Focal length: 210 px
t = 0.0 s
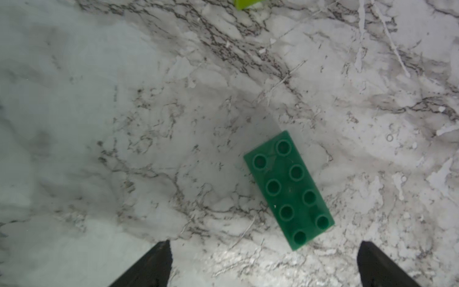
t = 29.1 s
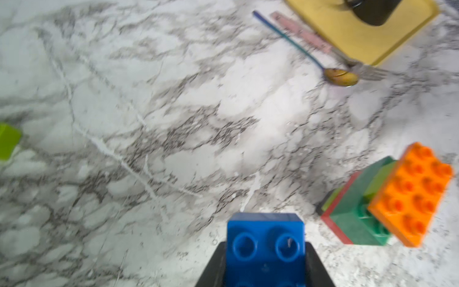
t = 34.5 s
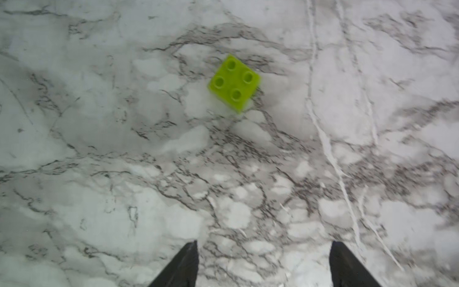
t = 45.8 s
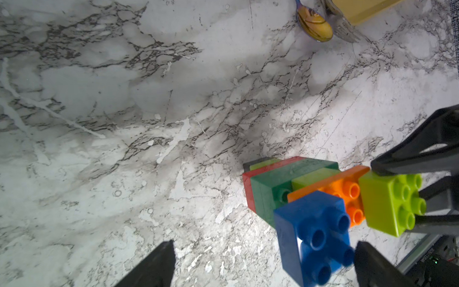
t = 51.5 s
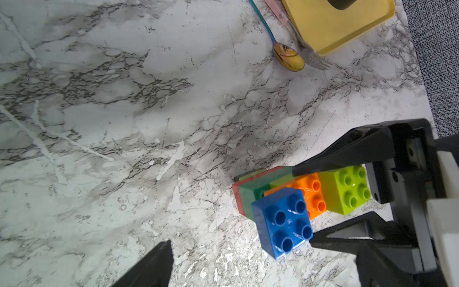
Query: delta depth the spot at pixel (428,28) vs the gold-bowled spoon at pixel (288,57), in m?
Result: 0.137 meters
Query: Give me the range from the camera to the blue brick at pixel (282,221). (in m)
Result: 0.135 meters
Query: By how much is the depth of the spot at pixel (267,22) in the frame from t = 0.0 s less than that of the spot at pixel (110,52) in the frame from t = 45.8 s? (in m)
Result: 0.048 meters
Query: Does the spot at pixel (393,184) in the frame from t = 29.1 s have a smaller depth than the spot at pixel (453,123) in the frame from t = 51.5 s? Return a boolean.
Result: true
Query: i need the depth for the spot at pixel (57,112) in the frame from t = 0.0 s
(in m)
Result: 0.149 meters
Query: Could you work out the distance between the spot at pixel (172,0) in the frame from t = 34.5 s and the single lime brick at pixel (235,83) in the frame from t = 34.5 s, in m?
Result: 0.092 meters
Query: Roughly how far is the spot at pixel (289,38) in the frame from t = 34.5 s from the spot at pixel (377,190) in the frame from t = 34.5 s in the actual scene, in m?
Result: 0.151 meters
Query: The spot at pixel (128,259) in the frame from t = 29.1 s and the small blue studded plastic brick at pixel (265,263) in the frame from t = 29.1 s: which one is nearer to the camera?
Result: the small blue studded plastic brick at pixel (265,263) in the frame from t = 29.1 s
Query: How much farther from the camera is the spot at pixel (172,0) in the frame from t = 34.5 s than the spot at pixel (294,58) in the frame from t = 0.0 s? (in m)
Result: 0.046 meters
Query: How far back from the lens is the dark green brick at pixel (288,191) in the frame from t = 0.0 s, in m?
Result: 0.122 meters
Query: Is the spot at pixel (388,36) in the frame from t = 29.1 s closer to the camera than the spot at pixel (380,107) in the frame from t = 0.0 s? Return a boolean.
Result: false
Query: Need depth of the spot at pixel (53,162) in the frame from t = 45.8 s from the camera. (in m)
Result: 0.180 meters
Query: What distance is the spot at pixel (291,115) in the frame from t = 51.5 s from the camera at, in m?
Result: 0.299 meters
